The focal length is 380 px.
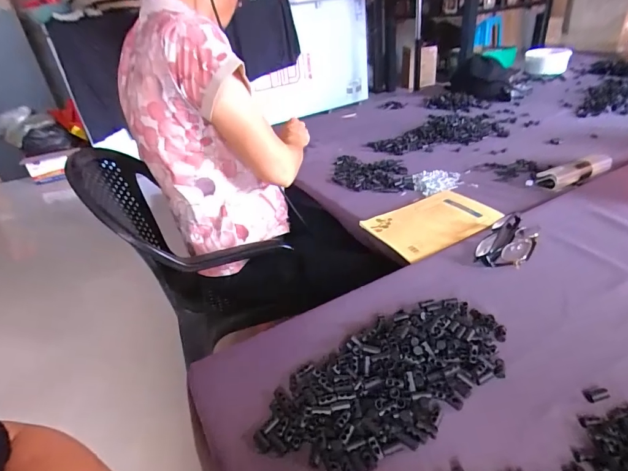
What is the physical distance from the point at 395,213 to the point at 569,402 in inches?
15.90

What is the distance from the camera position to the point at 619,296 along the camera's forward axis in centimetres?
46.5

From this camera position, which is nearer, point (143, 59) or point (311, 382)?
point (311, 382)

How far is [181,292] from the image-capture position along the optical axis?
82.7cm

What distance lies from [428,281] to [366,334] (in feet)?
0.448

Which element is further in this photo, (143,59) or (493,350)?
(143,59)

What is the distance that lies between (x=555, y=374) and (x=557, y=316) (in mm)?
88

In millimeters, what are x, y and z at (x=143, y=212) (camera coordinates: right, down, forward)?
(-403, -54, 896)

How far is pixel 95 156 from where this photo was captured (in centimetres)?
83.4

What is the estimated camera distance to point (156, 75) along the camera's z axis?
66.3cm

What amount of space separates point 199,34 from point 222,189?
10.74 inches

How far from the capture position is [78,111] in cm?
241.7

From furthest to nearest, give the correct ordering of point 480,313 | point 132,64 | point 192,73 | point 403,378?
point 132,64 > point 192,73 > point 480,313 > point 403,378

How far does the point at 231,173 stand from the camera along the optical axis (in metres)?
0.764

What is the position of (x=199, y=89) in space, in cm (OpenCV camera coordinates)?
(-19.5, -24.7, 64.4)

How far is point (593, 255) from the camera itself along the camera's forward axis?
53.3 cm

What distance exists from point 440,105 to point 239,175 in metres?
0.916

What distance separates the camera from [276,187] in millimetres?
872

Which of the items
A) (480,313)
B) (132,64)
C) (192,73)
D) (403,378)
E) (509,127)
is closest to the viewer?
(403,378)

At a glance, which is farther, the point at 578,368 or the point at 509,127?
the point at 509,127

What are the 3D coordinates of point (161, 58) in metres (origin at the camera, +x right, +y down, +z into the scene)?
(-0.260, -0.302, 0.647)

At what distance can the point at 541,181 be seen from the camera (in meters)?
0.756

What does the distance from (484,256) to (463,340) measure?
173 millimetres
